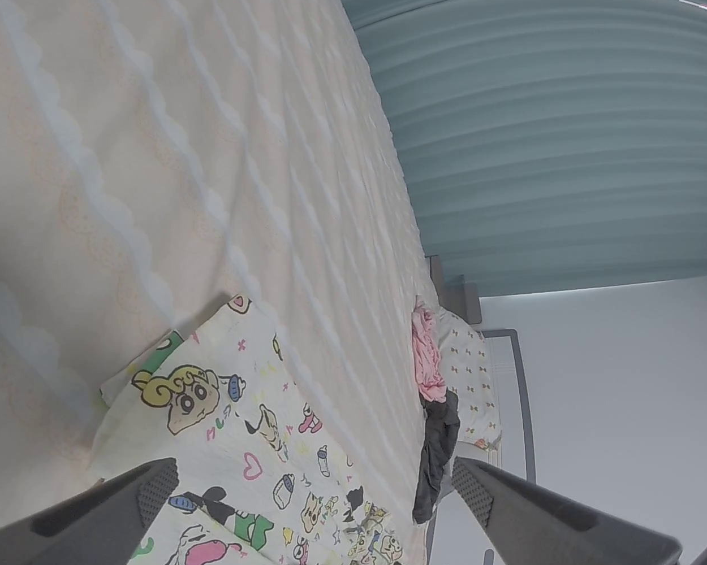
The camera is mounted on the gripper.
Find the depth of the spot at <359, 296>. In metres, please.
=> roughly 0.481 metres
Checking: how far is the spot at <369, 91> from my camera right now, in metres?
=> roughly 0.882 metres
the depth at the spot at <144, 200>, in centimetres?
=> roughly 15.0 centimetres
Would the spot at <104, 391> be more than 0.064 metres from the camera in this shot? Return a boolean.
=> true
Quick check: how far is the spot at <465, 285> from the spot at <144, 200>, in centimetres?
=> roughly 196.8 centimetres
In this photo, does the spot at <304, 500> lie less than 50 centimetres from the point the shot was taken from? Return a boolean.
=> true
